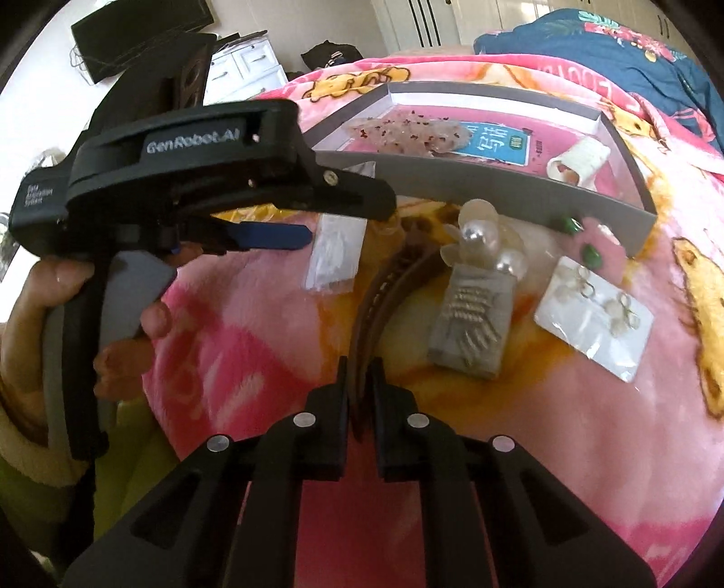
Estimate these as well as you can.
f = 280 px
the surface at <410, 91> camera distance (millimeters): 305
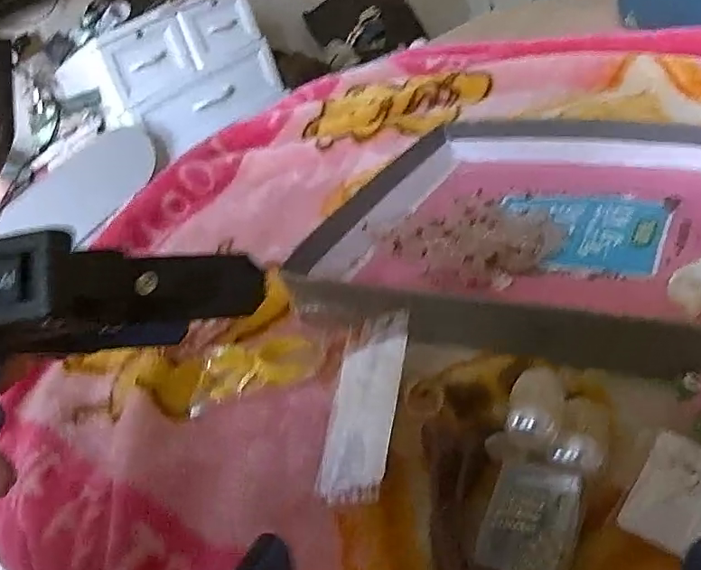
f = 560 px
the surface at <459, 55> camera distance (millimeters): 748
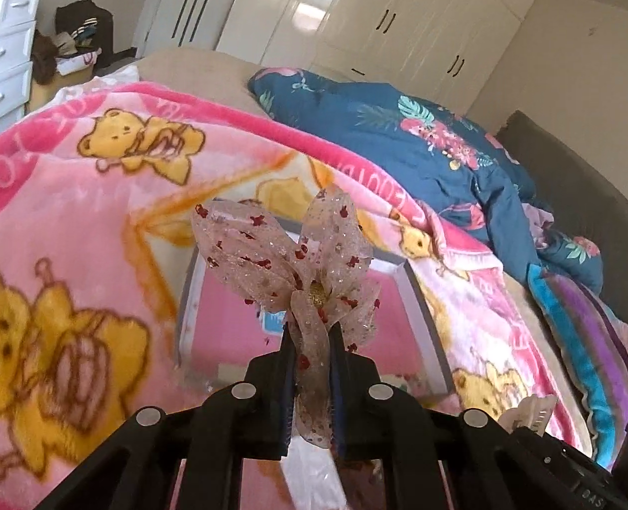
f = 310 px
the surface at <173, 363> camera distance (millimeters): 237
